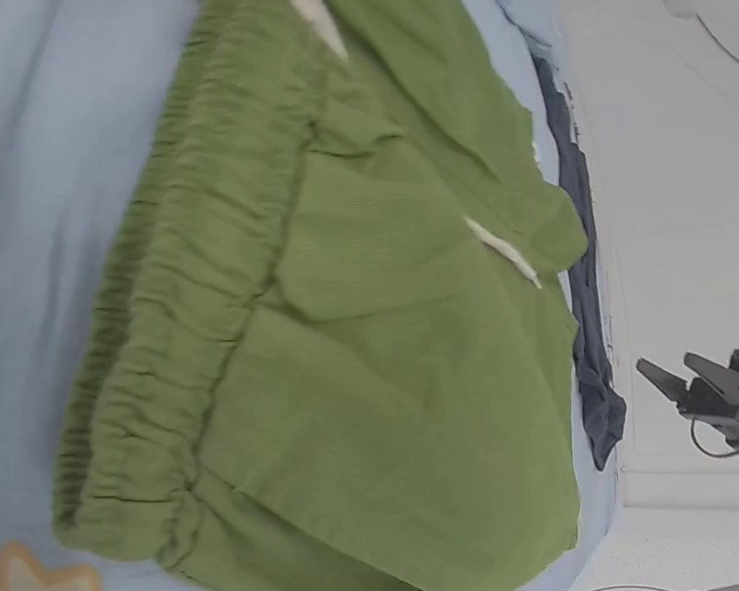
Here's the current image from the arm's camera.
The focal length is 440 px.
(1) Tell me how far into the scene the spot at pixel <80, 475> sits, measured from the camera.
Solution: About 7.3 cm.
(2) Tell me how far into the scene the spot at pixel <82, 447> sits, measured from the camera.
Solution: About 7.6 cm.
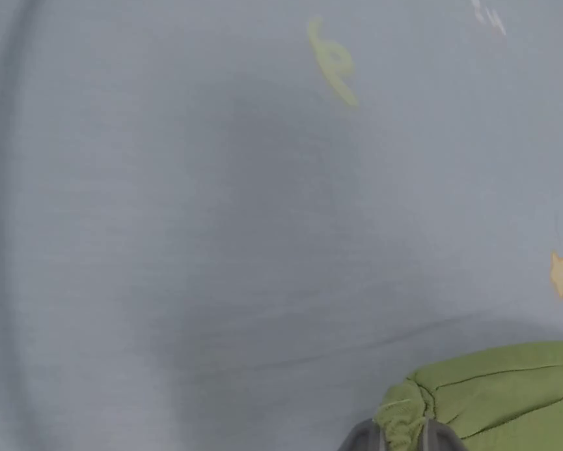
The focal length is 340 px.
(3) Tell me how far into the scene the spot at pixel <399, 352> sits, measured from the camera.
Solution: About 14.1 cm.
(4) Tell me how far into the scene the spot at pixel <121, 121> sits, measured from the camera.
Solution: About 12.3 cm.
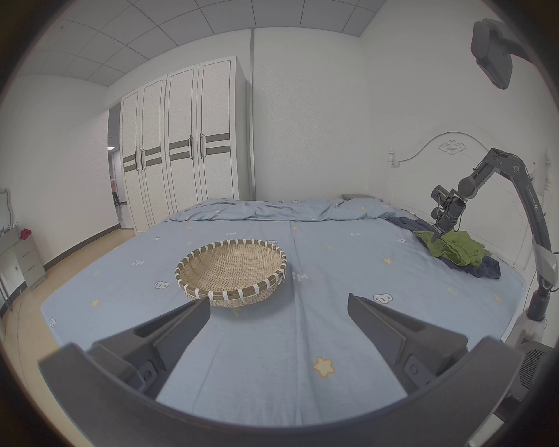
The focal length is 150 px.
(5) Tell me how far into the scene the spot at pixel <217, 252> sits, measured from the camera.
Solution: About 46.3 cm.
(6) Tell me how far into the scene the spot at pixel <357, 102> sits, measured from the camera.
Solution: About 150.8 cm.
